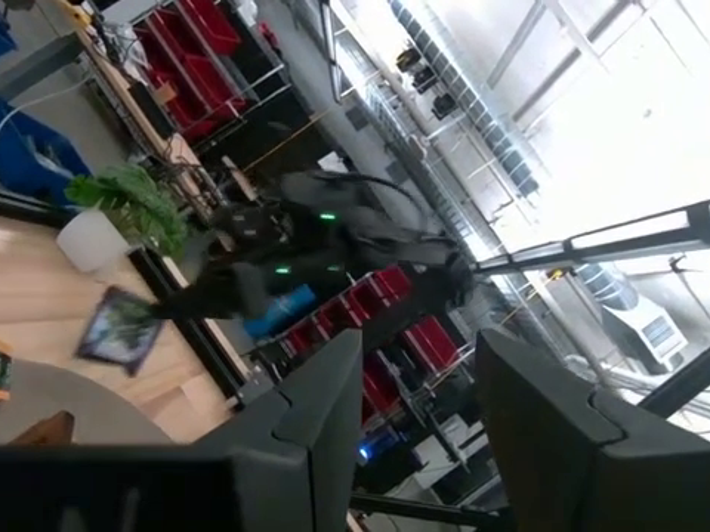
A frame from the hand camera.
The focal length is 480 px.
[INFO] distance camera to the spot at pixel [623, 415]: 0.064 meters
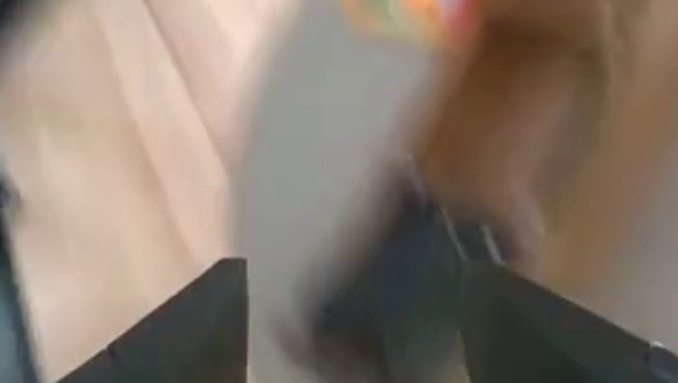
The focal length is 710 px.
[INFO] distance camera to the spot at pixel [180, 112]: 0.450 meters
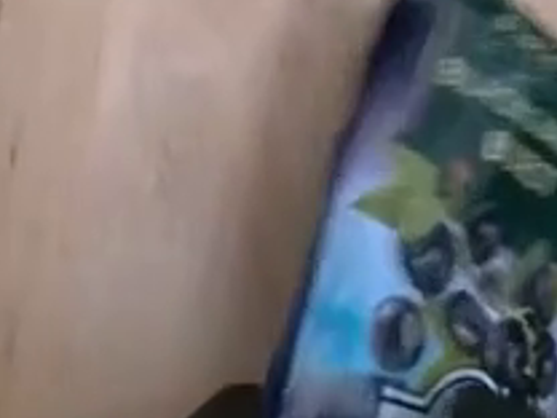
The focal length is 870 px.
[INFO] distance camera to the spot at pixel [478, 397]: 0.100 meters
